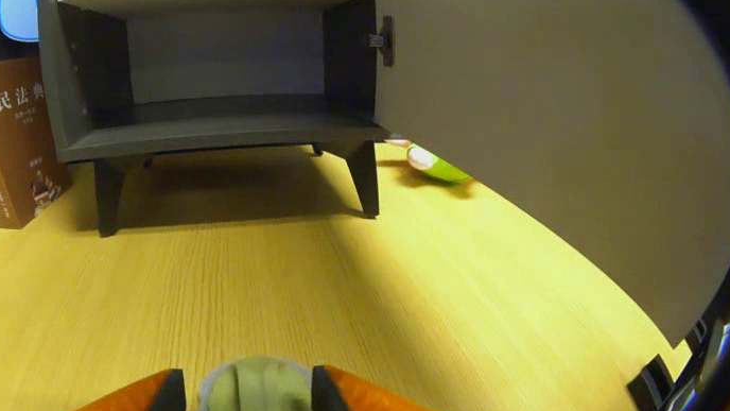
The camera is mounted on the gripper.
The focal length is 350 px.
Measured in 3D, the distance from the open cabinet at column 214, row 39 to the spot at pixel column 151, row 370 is 53.9cm.
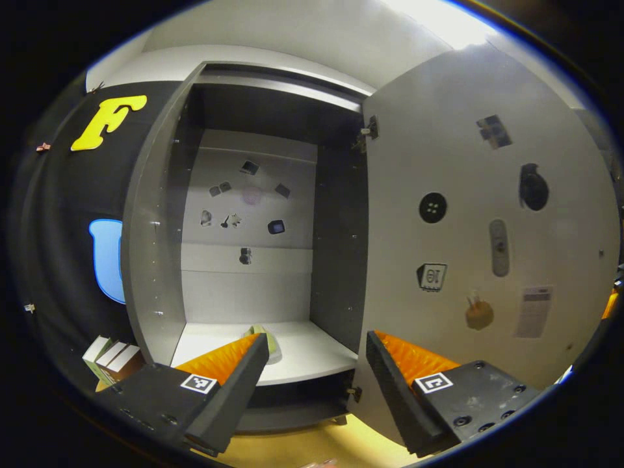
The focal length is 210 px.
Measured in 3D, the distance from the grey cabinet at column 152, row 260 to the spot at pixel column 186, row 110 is 31.0cm.
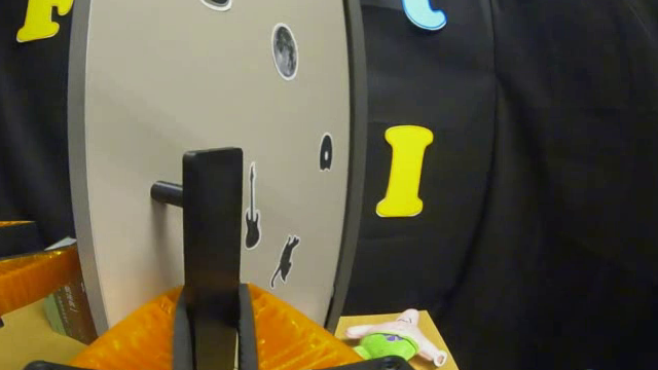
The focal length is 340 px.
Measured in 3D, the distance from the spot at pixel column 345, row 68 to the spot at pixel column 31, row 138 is 76.6cm.
